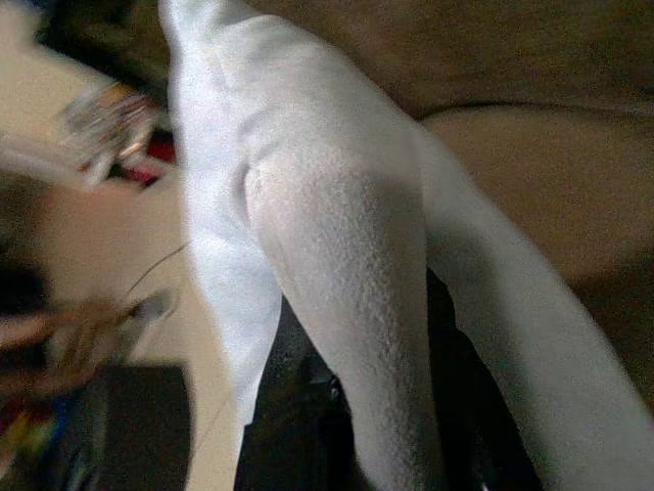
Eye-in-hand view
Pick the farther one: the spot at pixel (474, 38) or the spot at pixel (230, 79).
The spot at pixel (474, 38)
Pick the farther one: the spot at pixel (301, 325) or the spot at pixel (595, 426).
The spot at pixel (595, 426)
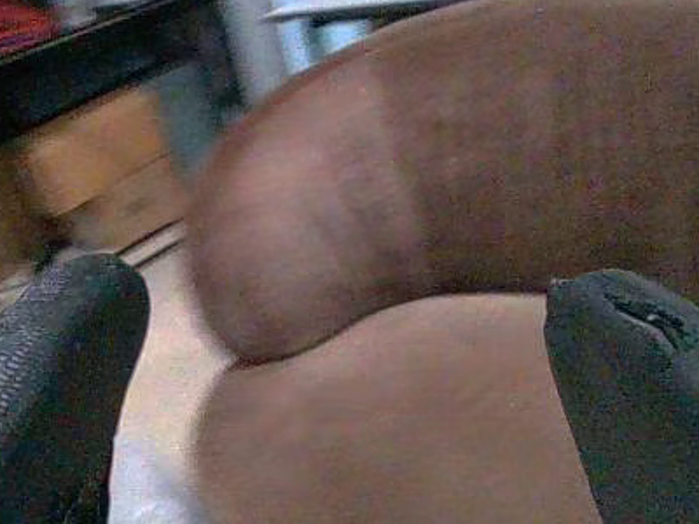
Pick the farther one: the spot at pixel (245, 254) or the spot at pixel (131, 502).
The spot at pixel (245, 254)
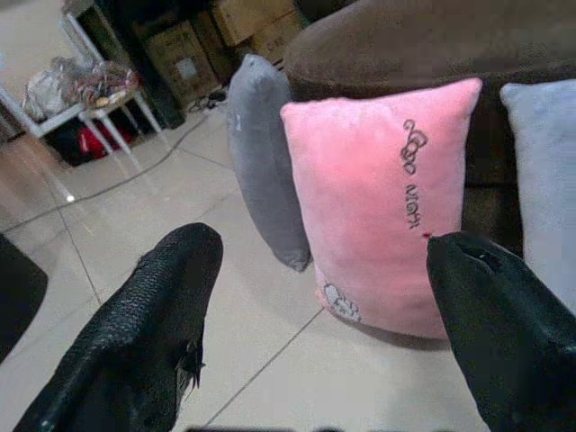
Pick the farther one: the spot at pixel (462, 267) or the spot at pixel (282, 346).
The spot at pixel (282, 346)
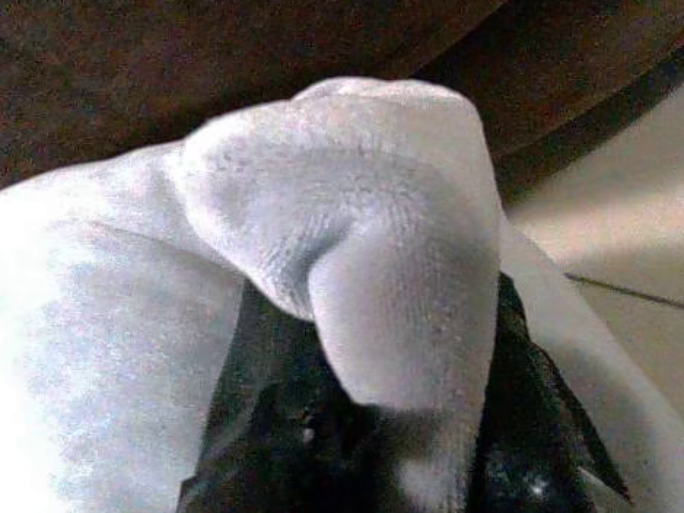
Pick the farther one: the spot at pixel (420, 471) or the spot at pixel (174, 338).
The spot at pixel (174, 338)
